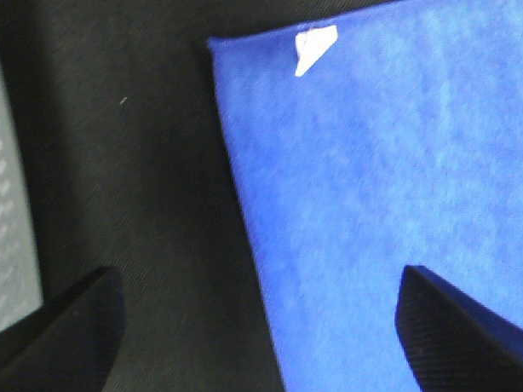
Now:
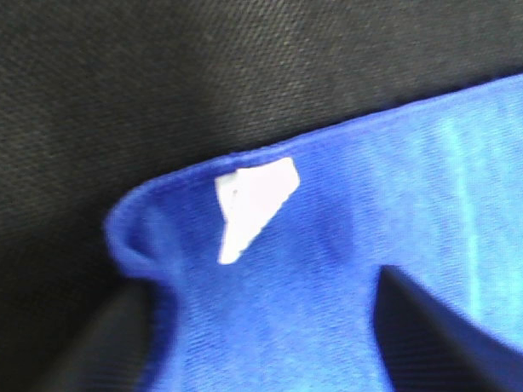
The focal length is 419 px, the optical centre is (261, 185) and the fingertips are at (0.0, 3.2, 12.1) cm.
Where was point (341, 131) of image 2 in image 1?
[364, 12]
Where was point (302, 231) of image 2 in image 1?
[338, 67]
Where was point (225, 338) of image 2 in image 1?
[294, 116]
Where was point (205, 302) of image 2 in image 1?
[285, 96]
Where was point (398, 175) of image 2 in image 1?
[397, 42]
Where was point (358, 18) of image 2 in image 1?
out of view
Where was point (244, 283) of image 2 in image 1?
[305, 91]
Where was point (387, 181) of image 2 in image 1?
[390, 45]
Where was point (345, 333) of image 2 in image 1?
[360, 126]
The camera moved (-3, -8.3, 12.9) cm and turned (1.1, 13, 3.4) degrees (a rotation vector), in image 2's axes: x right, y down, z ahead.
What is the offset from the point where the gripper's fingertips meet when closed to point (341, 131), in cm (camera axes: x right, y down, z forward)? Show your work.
Same point in image 1: (364, 12)
Lens distortion: small
With the camera's turn undone = (364, 12) rotated by (-1.1, -13, -3.4) degrees = (257, 23)
Disparity in y = 23 - 131 = -108 px
Pixels from centre = 23 - 185 = -162 px
Depth = (focal length · move down - pixels from centre · move ahead) / disparity = (419 · (-8.3) - (-162) · 12.9) / (-108) = (-3477.7 - (-2089.8)) / (-108) = -1387.9 / (-108) = 12.9 cm
Right of the camera = (x - centre x) · depth / focal length = (341 - 261) · 12.9 / 419 = 2.5 cm
Down from the camera = (y - centre y) · depth / focal length = (131 - 185) · 12.9 / 419 = -1.7 cm
From the fingertips = (right, down, depth) - fingertips = (2.5, -1.7, 12.9) - (0.0, 3.2, 12.1) = (2.5, -4.9, 0.8) cm
Is that point where the fingertips would close? no
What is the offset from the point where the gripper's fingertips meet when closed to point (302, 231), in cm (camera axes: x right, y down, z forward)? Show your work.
Same point in image 1: (338, 67)
Lens distortion: small
With the camera's turn undone = (338, 67) rotated by (-1.1, -13, -3.4) degrees = (235, 76)
Disparity in y = 76 - 231 = -155 px
Pixels from centre = 76 - 185 = -109 px
Depth = (focal length · move down - pixels from centre · move ahead) / disparity = (419 · (-8.3) - (-109) · 12.9) / (-155) = (-3477.7 - (-1406.1)) / (-155) = -2071.6 / (-155) = 13.4 cm
Right of the camera = (x - centre x) · depth / focal length = (302 - 261) · 13.4 / 419 = 1.3 cm
Down from the camera = (y - centre y) · depth / focal length = (231 - 185) · 13.4 / 419 = 1.5 cm
From the fingertips = (right, down, depth) - fingertips = (1.3, 1.5, 13.4) - (0.0, 3.2, 12.1) = (1.3, -1.7, 1.3) cm
Is that point where the fingertips would close? no
